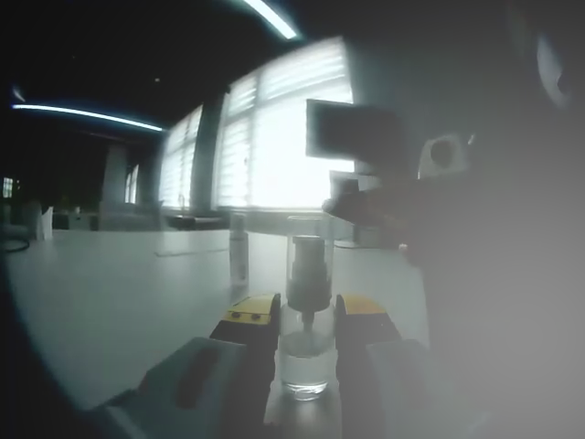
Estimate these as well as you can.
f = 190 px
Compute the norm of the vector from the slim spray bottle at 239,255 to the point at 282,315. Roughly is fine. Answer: 21 cm
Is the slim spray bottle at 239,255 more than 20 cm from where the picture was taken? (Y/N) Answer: Y
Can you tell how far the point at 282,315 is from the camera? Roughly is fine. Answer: 10 cm
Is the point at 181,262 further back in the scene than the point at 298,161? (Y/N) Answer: N
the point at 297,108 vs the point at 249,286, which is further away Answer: the point at 297,108
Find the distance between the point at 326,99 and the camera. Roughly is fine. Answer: 153 cm
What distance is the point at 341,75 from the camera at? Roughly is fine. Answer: 144 cm
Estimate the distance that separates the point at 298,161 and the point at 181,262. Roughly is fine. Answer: 141 cm
